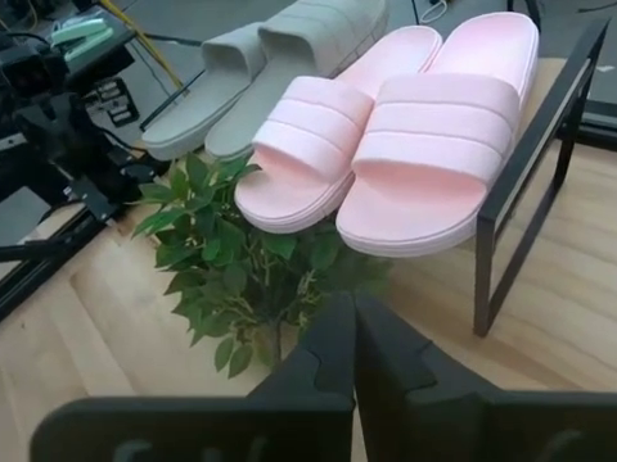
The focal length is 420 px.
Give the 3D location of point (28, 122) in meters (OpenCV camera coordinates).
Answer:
(-0.317, -0.123, 0.472)

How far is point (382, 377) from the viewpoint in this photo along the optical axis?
73mm

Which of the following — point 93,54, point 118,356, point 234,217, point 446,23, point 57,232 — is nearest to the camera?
point 234,217

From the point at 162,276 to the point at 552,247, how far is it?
0.48 metres

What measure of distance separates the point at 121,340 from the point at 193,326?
20.1 cm

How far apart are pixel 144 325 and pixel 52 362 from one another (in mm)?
149

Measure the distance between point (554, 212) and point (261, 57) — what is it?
35.0 cm

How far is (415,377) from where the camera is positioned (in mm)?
62

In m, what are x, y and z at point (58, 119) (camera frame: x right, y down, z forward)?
(-0.289, -0.129, 0.483)

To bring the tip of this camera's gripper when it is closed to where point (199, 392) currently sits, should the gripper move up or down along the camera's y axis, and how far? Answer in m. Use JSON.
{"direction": "down", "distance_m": 0.154}

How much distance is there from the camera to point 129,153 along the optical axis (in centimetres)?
76.4

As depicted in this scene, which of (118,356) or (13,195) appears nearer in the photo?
(118,356)

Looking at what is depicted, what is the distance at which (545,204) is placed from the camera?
1.406 feet

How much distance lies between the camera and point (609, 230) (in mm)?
385

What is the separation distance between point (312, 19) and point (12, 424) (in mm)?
599

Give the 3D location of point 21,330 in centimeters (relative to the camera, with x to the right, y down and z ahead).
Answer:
(-44.0, 15.3, 63.6)

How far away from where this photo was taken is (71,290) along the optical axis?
64.9 centimetres

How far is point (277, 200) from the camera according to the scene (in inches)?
12.83

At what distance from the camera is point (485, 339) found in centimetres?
36.7

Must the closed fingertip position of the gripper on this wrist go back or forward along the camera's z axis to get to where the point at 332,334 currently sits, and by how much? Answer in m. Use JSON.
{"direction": "back", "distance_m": 0.031}

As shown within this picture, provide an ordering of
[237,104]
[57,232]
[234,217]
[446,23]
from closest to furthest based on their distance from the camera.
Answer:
[234,217], [237,104], [57,232], [446,23]

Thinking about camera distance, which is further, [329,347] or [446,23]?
[446,23]

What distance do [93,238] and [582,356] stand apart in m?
0.71

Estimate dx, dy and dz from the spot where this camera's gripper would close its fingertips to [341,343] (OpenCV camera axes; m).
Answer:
(-0.006, 0.001, -0.035)

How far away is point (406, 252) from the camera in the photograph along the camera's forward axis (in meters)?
0.26

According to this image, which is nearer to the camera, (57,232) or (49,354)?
(49,354)

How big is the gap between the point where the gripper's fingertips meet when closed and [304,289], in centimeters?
25.0
